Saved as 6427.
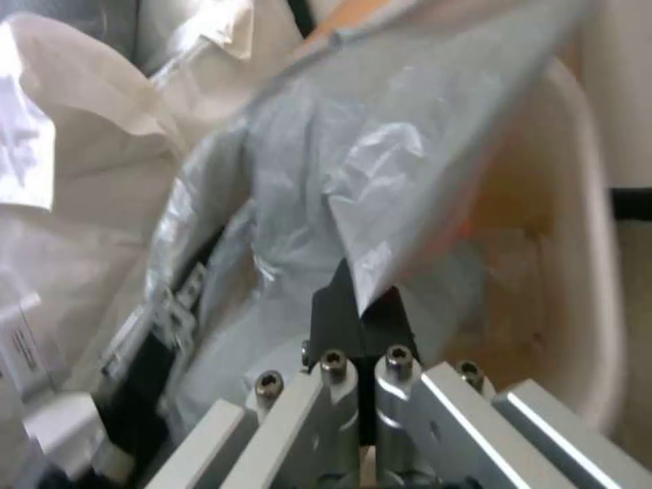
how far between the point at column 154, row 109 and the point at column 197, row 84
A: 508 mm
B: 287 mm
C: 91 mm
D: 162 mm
D
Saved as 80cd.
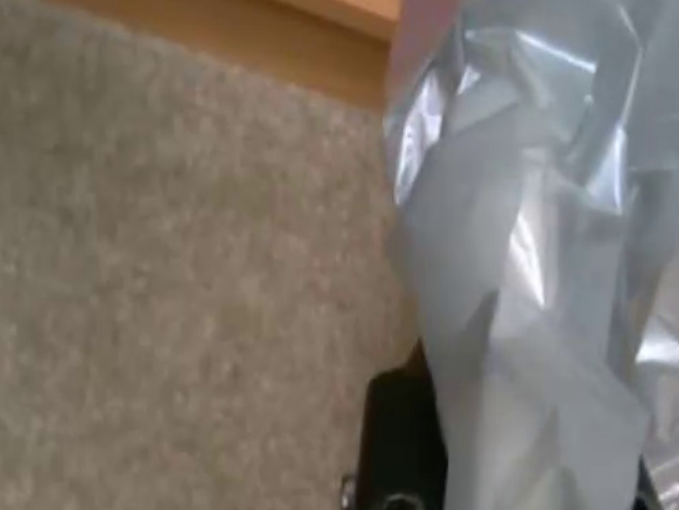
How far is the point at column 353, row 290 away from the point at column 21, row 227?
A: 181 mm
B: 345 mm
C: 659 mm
A
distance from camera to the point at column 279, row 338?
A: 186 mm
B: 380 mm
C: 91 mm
B
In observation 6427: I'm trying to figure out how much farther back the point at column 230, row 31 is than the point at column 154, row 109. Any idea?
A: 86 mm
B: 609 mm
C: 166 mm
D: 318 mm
C
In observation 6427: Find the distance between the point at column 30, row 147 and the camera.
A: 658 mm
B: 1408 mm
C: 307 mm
C
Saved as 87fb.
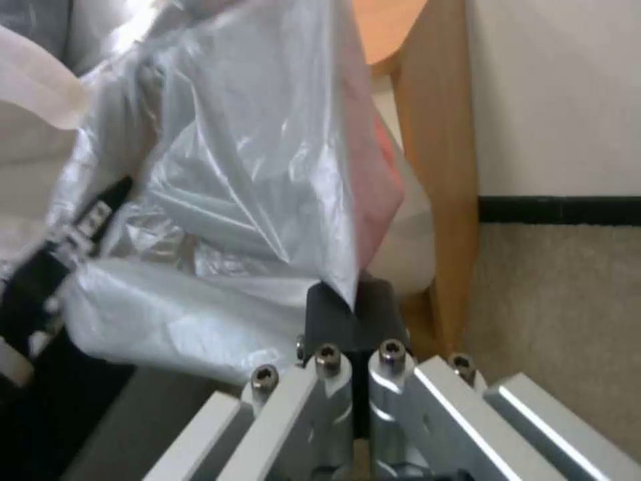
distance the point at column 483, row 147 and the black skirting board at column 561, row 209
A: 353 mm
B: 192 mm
B
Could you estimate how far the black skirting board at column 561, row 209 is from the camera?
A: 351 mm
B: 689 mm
B
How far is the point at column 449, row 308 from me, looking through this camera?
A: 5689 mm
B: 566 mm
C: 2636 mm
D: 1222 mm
B
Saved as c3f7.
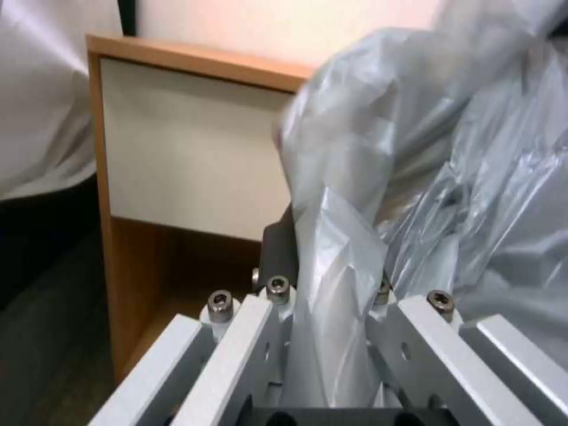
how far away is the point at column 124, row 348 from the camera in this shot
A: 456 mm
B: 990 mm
A
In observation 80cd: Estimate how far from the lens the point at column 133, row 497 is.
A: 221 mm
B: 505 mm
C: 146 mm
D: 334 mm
D
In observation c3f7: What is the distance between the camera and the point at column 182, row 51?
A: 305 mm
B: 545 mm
A
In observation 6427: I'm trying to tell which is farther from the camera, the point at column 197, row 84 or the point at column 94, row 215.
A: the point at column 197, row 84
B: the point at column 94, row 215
A
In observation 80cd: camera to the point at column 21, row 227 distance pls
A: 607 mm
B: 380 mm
B
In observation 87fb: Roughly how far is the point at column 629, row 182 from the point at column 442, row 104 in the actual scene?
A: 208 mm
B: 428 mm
B
